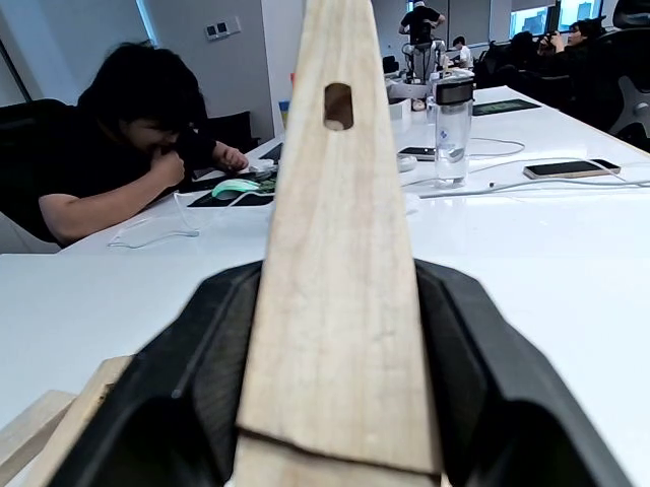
What distance is point (213, 319) from the camera at? Maybe 6.1 centimeters.
What distance is the slotted leg at (340, 203) from the camera at? Maybe 8.8 centimeters.
What distance is point (348, 392) from the camera at? Maybe 6.5 centimeters.
What distance is point (510, 270) from the camera at? Maybe 35.6 centimeters.
What distance is point (325, 177) from the camera at? Maybe 9.2 centimeters.
What distance is point (99, 250) from the camera at? Maybe 61.7 centimeters.
Distance from camera: which is greater, point (323, 148) or point (398, 319)? I think point (323, 148).
